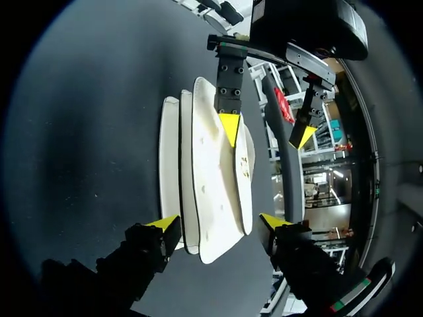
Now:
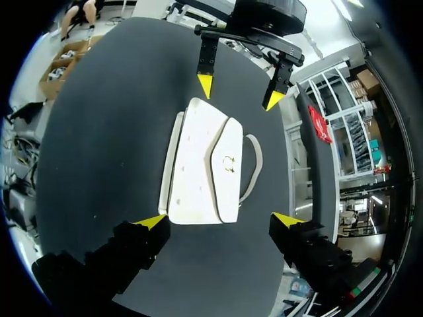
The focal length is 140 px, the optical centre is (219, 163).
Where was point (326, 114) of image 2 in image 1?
[285, 94]
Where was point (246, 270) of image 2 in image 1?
[250, 264]
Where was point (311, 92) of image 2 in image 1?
[271, 72]
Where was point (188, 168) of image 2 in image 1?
[207, 185]
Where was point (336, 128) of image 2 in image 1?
[294, 107]
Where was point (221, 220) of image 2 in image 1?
[245, 232]
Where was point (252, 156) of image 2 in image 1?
hidden
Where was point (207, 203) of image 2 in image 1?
[231, 222]
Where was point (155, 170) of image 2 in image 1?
[146, 190]
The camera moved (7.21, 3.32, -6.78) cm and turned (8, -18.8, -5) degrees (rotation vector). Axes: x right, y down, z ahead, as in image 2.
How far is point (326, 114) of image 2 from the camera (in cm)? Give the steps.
In image 1: (285, 94)
Lens distortion: too large to triangulate
Depth ≈ 213.2 cm
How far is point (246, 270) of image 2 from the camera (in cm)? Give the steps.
In image 1: (250, 264)
Lens distortion: too large to triangulate
Depth ≈ 28.4 cm
